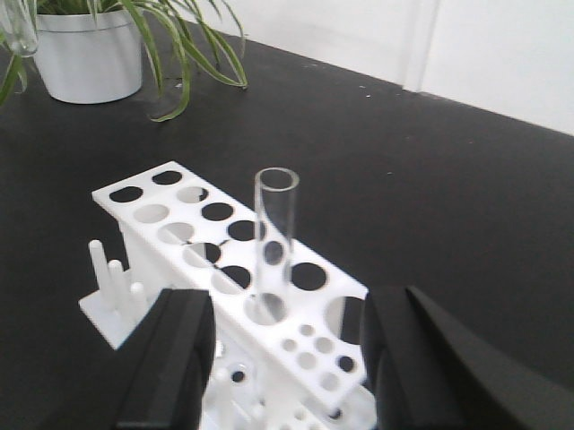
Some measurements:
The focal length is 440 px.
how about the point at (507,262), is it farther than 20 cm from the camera yes
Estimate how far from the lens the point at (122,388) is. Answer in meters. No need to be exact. about 0.08 m
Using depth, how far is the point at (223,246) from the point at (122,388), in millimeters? about 213 mm
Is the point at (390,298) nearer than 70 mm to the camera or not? no
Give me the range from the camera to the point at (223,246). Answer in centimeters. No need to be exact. about 29 cm
